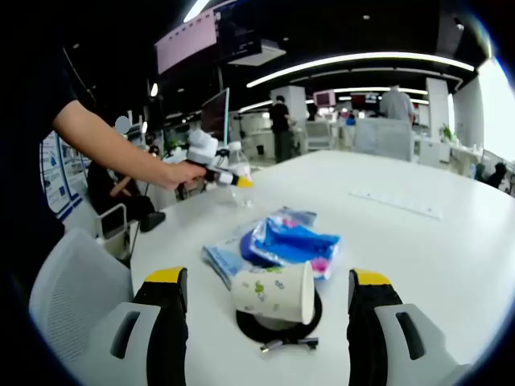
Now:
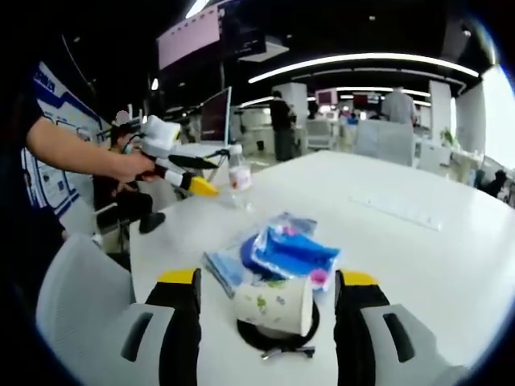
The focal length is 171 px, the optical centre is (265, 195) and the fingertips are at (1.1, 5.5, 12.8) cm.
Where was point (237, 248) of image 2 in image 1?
[237, 242]
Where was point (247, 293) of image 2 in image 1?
[245, 281]
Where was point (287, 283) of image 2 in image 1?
[286, 268]
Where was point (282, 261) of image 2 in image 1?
[282, 251]
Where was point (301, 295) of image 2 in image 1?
[300, 278]
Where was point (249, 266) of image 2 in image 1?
[248, 258]
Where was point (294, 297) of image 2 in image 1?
[293, 281]
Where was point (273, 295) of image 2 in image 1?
[271, 280]
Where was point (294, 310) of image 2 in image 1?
[294, 294]
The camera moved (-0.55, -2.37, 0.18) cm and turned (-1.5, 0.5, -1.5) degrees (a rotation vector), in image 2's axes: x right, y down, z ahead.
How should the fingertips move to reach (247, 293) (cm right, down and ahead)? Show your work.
In image 1: (245, 281)
Lens distortion: too large to triangulate
Depth by eye ≈ 16.7 cm
Right of the camera ≈ -2.0 cm
Down from the camera ≈ 10.9 cm
Offset = (right, down, depth) - fingertips = (-2.0, 10.9, 16.7) - (1.1, 5.5, 12.8) = (-3.1, 5.4, 3.9) cm
Between the fingers? no
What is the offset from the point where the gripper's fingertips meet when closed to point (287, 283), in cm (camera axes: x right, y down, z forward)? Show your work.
In image 1: (286, 268)
Lens distortion: too large to triangulate
Depth by eye ≈ 16.8 cm
Right of the camera ≈ 2.4 cm
Down from the camera ≈ 9.6 cm
Offset = (right, down, depth) - fingertips = (2.4, 9.6, 16.8) - (1.1, 5.5, 12.8) = (1.3, 4.1, 4.0) cm
Between the fingers? no
